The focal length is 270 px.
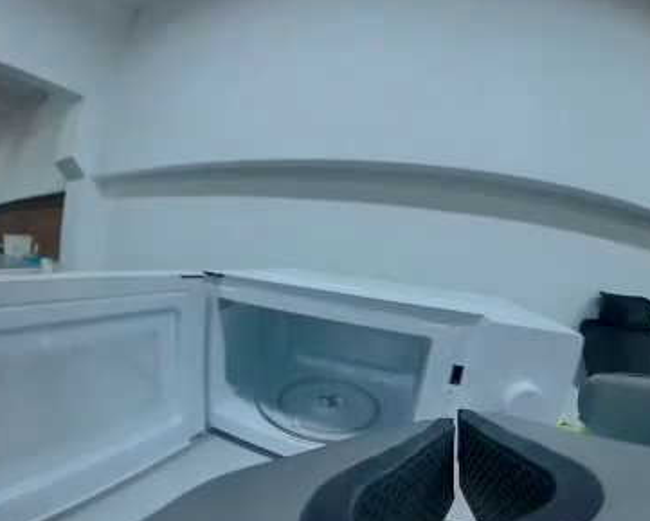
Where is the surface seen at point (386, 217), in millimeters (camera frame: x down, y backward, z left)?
(-211, -1293, -295)

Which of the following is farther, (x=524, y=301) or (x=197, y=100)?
(x=197, y=100)

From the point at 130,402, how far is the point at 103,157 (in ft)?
7.359

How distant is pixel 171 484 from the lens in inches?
10.02

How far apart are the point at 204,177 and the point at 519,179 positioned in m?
1.674

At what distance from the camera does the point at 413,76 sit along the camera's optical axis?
3.667ft

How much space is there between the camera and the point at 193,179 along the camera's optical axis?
5.220 ft

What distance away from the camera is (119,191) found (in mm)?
1792

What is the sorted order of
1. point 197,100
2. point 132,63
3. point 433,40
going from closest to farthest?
point 433,40, point 197,100, point 132,63

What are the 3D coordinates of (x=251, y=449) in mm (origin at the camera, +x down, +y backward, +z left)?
(285, -351, 114)

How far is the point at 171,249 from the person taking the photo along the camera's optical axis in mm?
1629

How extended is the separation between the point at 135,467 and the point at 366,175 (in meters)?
1.339

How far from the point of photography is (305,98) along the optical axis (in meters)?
1.257

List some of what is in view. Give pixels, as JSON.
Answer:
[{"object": "glass turntable", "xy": [326, 402]}]

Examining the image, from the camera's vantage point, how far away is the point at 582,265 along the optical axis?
3.376 feet

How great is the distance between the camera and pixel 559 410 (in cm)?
19.2

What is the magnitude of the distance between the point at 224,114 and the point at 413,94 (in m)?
0.988

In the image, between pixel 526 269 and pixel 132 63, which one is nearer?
pixel 526 269
